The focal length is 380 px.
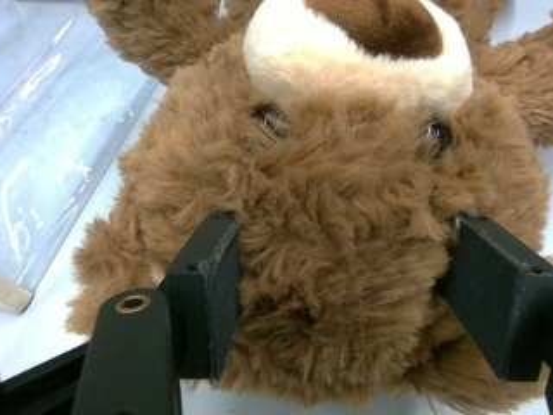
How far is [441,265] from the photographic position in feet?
0.273

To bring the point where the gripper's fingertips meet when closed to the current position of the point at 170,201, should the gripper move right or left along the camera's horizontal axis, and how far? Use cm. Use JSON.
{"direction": "left", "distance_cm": 4.6}

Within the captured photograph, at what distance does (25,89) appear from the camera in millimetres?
283

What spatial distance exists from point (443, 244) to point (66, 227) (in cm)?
20.5

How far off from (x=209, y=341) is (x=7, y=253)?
198mm

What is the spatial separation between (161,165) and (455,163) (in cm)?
7.2

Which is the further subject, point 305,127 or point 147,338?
point 305,127

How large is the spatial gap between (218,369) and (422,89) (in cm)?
7.5

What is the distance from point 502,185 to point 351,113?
43 mm

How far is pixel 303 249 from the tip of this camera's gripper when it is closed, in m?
0.029

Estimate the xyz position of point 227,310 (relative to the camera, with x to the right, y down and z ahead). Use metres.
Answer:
(-0.010, 0.021, 0.079)

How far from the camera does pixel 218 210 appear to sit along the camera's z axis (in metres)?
0.092

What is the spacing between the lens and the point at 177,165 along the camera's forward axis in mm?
94

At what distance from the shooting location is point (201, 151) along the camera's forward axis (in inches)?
3.65

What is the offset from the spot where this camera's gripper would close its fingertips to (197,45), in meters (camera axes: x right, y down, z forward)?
(-0.053, -0.076, 0.049)

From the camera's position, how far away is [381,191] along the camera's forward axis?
0.275 feet

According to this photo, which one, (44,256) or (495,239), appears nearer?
(495,239)

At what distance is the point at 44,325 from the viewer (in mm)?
193

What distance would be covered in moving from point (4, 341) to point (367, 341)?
0.189 meters

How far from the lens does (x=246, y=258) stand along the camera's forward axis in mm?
89

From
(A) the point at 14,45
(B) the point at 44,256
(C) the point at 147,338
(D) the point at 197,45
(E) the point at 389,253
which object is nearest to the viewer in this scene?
(C) the point at 147,338

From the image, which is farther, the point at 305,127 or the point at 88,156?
the point at 88,156

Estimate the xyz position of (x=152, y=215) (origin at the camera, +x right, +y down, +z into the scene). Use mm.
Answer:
(-31, 2, 97)

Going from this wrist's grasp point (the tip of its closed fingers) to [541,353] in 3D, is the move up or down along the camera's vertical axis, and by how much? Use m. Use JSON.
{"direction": "down", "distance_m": 0.019}

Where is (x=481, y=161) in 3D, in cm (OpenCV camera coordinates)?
(5.1, -1.1, 8.9)

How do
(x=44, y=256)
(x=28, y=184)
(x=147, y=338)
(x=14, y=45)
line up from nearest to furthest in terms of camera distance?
(x=147, y=338), (x=44, y=256), (x=28, y=184), (x=14, y=45)

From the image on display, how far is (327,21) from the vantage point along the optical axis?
0.323 feet
